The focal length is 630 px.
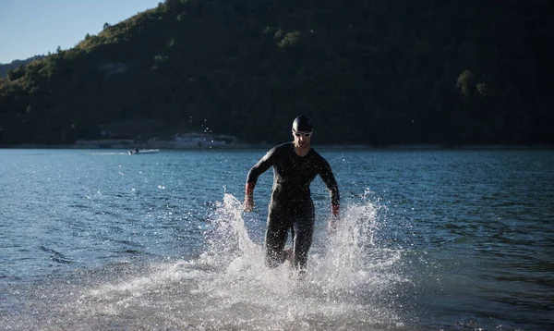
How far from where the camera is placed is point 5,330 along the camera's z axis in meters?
9.44

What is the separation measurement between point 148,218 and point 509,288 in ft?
53.7

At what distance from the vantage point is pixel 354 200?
36594 mm

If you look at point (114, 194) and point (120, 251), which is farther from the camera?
point (114, 194)

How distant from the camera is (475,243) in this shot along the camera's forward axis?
18719mm

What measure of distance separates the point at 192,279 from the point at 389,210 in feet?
59.0

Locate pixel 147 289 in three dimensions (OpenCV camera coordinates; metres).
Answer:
(-2.50, 2.40, 12.12)

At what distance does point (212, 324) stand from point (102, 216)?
58.8 feet

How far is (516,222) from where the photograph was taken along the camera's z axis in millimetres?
24203

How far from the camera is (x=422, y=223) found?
79.8 feet

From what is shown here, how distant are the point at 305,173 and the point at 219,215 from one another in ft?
56.7

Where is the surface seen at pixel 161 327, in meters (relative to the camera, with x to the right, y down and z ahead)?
(-1.77, 2.48, 9.62)

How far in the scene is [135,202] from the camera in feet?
111

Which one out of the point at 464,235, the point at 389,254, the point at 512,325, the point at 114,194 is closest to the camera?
the point at 512,325

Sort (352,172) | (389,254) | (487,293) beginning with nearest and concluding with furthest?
(487,293) → (389,254) → (352,172)

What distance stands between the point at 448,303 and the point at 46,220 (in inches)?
714

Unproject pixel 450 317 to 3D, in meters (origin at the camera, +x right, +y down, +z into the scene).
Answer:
(2.89, 2.54, 10.50)

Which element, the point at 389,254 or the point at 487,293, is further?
the point at 389,254

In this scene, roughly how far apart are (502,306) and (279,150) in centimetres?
489

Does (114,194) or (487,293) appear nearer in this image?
(487,293)

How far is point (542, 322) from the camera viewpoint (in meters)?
10.2

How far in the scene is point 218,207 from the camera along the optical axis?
31953 mm

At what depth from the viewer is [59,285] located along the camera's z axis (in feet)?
41.5
